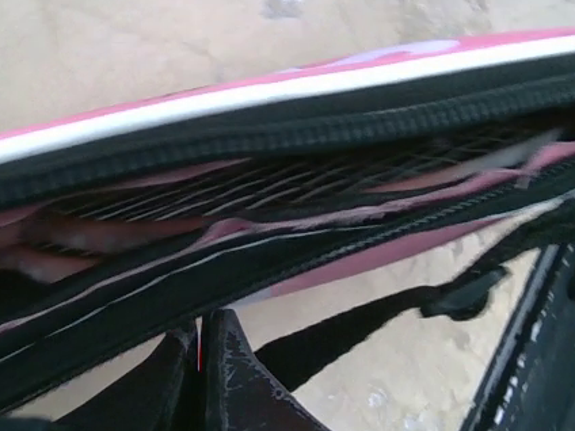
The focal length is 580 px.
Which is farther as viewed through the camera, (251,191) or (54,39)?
(54,39)

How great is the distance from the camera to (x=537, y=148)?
0.10 metres

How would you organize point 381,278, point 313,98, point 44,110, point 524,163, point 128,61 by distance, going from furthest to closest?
point 381,278
point 128,61
point 44,110
point 524,163
point 313,98

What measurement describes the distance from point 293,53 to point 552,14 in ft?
1.01

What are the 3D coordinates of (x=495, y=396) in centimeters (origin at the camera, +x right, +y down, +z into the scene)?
(12.2, 10.7, 35.0)

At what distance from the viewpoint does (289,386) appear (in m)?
0.29

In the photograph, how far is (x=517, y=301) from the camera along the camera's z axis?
1.282 ft

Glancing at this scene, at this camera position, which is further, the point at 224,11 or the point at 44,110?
the point at 224,11

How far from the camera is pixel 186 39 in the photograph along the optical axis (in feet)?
1.11

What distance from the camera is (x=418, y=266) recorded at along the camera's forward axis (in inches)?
14.21

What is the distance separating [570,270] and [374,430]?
0.21m

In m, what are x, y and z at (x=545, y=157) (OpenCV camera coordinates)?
(0.043, -0.010, 0.101)

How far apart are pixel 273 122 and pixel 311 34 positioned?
1.089ft

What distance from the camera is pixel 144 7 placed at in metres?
0.33

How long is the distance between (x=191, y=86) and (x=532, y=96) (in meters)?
0.26

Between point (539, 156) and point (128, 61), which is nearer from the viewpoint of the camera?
point (539, 156)

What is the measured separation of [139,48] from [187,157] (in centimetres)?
27.2

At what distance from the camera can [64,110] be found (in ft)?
0.93

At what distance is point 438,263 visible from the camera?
370mm

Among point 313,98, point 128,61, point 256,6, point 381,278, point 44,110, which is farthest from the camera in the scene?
point 256,6

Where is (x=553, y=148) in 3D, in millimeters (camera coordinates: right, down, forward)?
(44, -11, 101)

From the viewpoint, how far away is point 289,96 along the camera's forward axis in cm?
7.7

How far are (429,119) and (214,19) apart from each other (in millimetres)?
296
